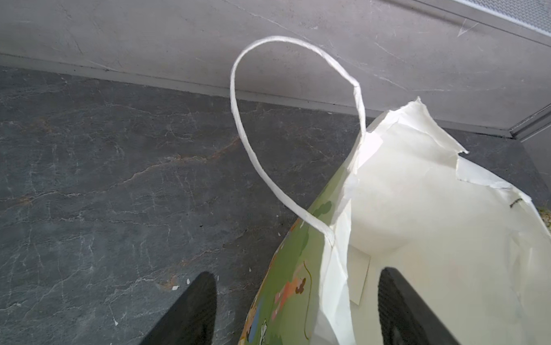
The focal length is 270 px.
camera-to-surface at (11,68) distance ... 0.39 metres
the surface at (164,108) depth estimate ... 0.43 metres
the surface at (203,164) → the surface at (68,188) length ... 0.16 metres
farther target (the surface at (458,83), the surface at (109,133)) ... the surface at (458,83)
depth reading for the surface at (68,188) ... 0.36 metres
the surface at (361,39) camera depth ... 0.42 metres
